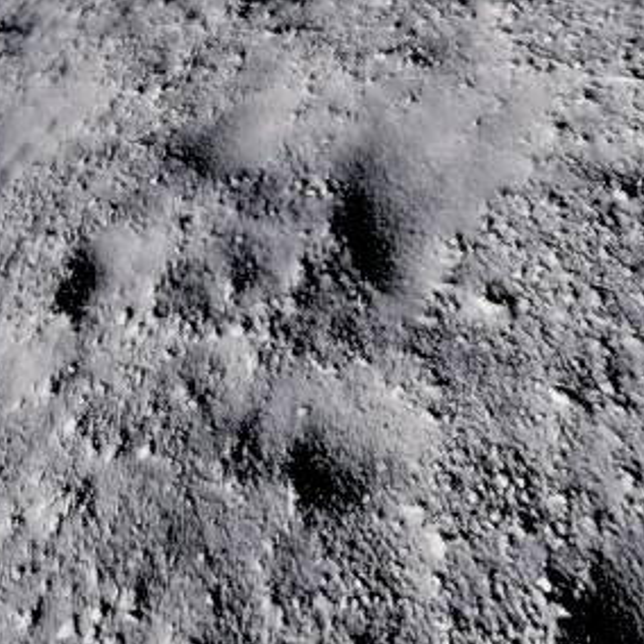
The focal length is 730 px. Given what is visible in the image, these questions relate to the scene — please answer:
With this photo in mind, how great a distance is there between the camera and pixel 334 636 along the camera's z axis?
291 cm

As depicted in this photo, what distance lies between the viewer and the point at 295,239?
4.18m

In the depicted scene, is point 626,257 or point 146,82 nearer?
point 626,257

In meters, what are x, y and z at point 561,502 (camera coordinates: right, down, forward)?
(0.88, 0.62, 2.79)

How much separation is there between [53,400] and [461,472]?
2340 mm

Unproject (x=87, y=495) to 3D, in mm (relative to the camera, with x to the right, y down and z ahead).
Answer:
(-1088, 759, 3749)

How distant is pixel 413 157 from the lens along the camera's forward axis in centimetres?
415

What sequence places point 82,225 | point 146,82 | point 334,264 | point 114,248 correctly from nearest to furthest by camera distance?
point 334,264 < point 114,248 < point 82,225 < point 146,82

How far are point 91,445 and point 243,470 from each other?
3.02 ft

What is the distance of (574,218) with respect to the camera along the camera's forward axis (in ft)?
11.2

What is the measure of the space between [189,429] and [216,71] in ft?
10.7

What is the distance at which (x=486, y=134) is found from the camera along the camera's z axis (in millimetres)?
4004

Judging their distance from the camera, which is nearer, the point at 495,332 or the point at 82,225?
the point at 495,332

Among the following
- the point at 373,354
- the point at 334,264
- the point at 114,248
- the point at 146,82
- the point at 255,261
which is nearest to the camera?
the point at 373,354

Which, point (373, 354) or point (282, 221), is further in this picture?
point (282, 221)

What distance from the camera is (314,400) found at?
138 inches

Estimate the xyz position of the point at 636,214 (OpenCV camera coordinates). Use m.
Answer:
(1.48, -0.51, 3.29)

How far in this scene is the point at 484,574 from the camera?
2.79m

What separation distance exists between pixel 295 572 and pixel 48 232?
3.27 m

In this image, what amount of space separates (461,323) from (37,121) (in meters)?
4.88

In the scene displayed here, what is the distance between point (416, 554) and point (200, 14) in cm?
547

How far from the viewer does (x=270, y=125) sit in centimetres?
495

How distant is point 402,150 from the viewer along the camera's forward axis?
423 centimetres
